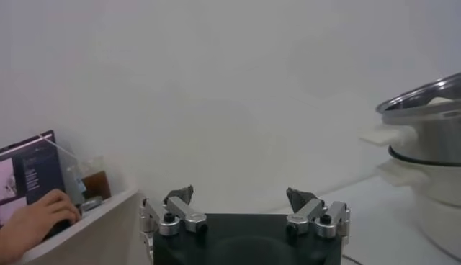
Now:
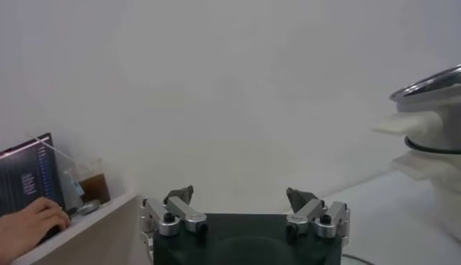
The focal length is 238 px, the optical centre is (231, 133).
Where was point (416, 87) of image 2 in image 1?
[400, 99]
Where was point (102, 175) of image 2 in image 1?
[103, 172]
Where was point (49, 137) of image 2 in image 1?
[52, 135]
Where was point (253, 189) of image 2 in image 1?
[249, 188]
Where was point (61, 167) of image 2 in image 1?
[64, 164]
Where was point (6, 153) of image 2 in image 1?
[9, 149]
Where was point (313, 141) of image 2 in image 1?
[307, 144]
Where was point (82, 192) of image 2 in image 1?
[84, 189]
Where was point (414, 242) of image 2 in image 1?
[394, 241]
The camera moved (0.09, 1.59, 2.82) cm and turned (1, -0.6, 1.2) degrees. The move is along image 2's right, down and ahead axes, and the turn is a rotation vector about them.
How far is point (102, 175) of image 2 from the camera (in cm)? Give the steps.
Match in image 1: (103, 172)
Lens distortion: small
Without the rotation = (103, 172) rotated by (-1, 0.6, -1.2) degrees = (107, 179)
Disparity in x = 107 - 102 = 5 px, too small to triangulate
Estimated depth ≈ 69.5 cm
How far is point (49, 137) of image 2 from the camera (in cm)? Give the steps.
Match in image 1: (52, 135)
Lens distortion: small
Without the rotation = (52, 135) rotated by (-1, 0.6, -1.2) degrees = (56, 143)
Disparity in x = 56 - 49 = 7 px, too small to triangulate
Estimated depth ≈ 71.4 cm
